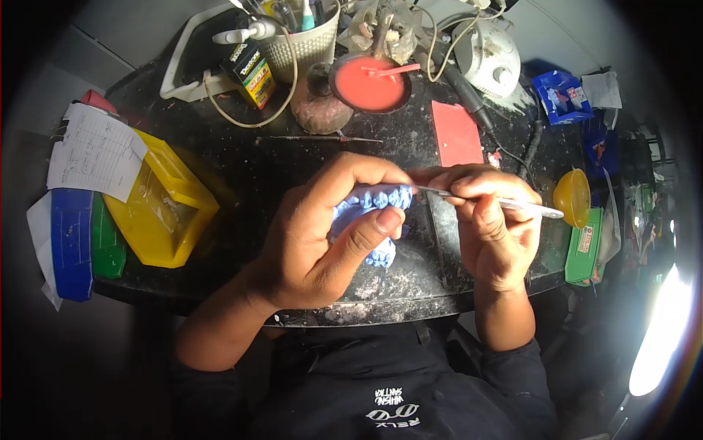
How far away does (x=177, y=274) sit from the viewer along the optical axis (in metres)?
0.26

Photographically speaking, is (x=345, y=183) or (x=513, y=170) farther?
(x=513, y=170)

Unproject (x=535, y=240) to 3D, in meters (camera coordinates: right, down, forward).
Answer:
(0.150, 0.007, 0.133)

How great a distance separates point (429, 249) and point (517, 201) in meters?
0.17

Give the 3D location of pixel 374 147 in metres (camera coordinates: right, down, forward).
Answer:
(0.034, -0.107, 0.271)

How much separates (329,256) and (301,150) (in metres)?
0.17

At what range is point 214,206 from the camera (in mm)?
236

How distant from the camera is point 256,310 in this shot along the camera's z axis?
17.1cm

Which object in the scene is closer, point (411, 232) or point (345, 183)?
point (345, 183)

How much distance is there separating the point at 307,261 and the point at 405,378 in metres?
0.25

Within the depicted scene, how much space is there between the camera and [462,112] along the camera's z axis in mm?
273

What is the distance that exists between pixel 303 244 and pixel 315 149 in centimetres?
17.8

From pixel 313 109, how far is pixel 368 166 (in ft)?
0.46

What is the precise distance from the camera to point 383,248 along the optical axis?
6.41 inches

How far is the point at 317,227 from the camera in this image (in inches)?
5.03

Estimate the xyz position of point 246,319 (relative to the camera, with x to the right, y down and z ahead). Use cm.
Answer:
(-9.2, 7.8, 17.8)

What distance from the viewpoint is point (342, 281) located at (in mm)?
141

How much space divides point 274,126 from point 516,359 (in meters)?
0.49

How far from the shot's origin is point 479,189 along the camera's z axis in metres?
0.11

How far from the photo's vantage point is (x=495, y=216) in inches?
4.49
